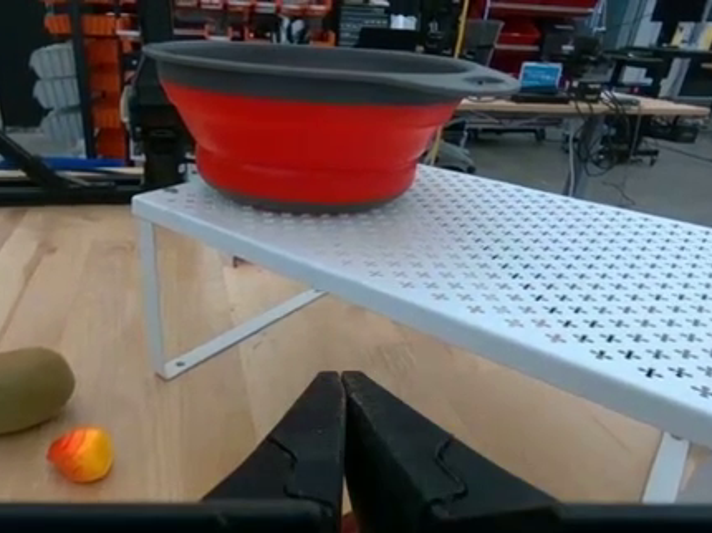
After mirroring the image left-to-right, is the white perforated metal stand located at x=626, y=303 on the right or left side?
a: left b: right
a
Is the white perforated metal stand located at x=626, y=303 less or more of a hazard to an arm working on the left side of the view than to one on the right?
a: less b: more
a
